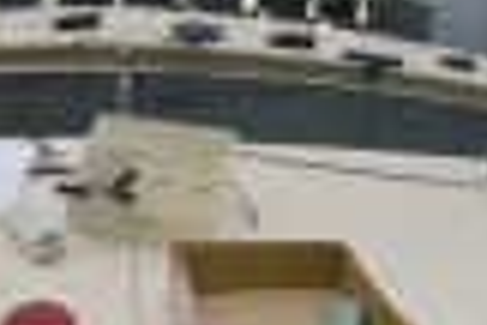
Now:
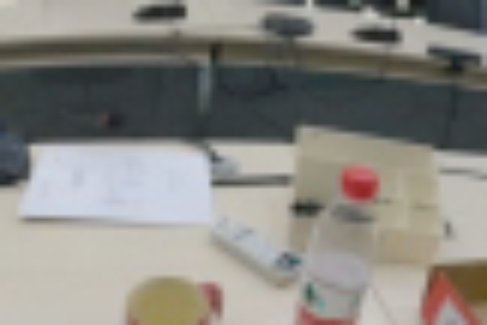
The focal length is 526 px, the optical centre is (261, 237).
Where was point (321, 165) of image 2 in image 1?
[115, 152]
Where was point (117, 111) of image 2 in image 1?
[49, 117]
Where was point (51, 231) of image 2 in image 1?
out of view
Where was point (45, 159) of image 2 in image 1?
out of view
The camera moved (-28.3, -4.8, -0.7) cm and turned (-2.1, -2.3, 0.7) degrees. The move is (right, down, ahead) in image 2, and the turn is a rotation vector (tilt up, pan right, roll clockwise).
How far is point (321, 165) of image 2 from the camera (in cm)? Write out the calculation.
Match in image 1: (115, 152)
Lens distortion: too large to triangulate
Estimated depth ≈ 76.0 cm
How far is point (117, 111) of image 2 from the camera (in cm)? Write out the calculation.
Match in image 1: (49, 117)
Lens distortion: too large to triangulate
Estimated depth ≈ 248.5 cm
